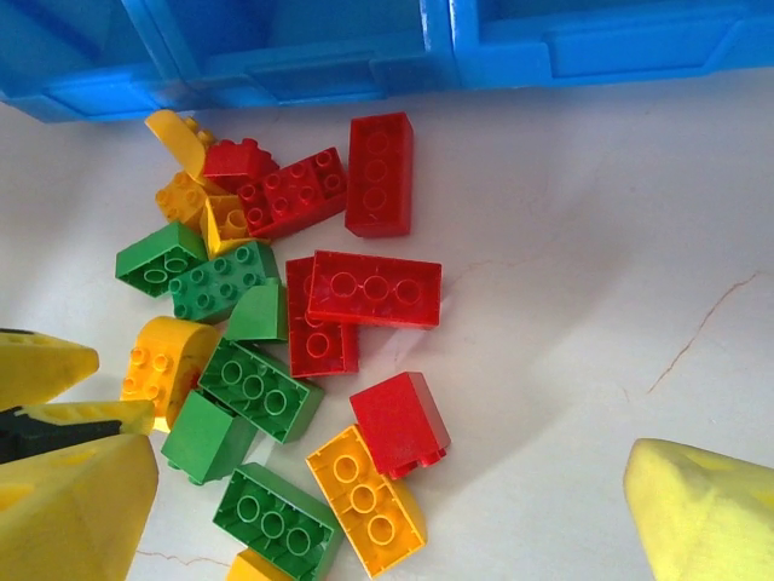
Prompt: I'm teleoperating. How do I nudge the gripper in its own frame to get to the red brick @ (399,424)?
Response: Shift 0.5 cm right, 8.1 cm down and 9.9 cm forward.

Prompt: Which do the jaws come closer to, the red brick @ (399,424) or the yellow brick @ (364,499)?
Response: The red brick, it's closer.

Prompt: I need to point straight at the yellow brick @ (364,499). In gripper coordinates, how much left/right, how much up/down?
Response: Go 1.2 cm left and 12.2 cm down.

